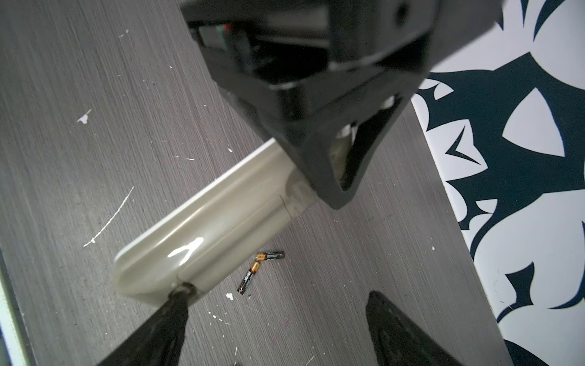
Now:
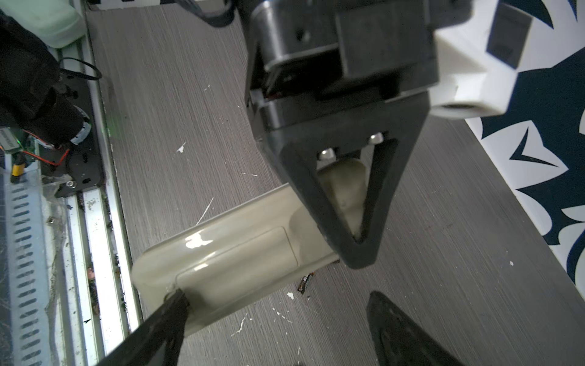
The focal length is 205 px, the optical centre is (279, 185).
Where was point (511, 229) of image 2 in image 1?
[437, 217]
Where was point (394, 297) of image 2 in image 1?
[334, 287]
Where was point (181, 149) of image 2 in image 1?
[84, 119]
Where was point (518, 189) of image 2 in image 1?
[447, 181]
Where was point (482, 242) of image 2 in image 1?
[413, 230]
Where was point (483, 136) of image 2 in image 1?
[428, 129]
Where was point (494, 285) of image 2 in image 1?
[418, 268]
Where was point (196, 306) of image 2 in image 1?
moved
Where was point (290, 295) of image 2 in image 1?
[229, 295]
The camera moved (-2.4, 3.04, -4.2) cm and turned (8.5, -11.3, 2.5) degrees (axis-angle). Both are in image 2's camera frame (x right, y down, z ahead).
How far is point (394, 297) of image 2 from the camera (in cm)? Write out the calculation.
Match in image 1: (334, 287)
Lens distortion: small, but non-square pixels can throw off triangulation
Estimated depth ≈ 32.6 cm
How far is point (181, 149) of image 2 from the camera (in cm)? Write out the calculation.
Match in image 1: (84, 119)
Lens distortion: small
Without the rotation = (84, 119) rotated by (-8.5, 11.3, -2.5) degrees = (152, 164)
Parallax in x = 152 − 181 = -29 px
Pixels from centre = 152 − 279 = -127 px
Depth = (focal length × move right − pixels from centre × move ahead) ÷ parallax = (205 × (-2.4) − (-127) × (-4.2)) ÷ (-29) = (-492 − 533.4) ÷ (-29) = -1025.4 ÷ (-29) = 35.4 cm
